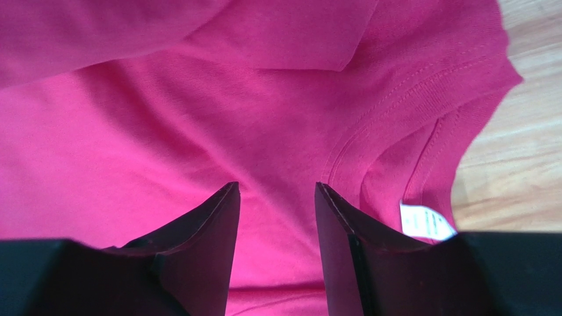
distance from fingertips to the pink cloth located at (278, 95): 0.052 metres
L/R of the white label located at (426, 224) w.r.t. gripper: Right
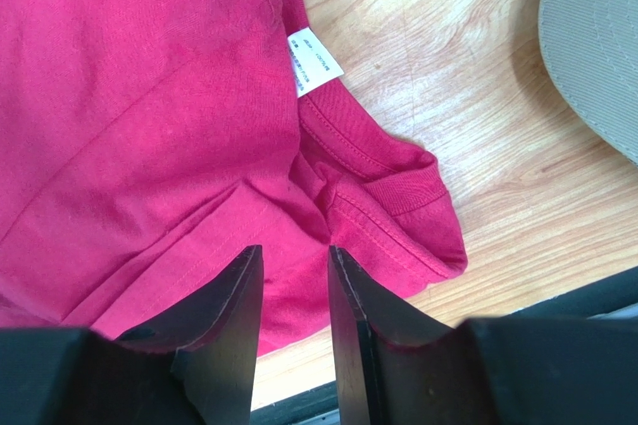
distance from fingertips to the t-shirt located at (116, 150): 0.113 metres
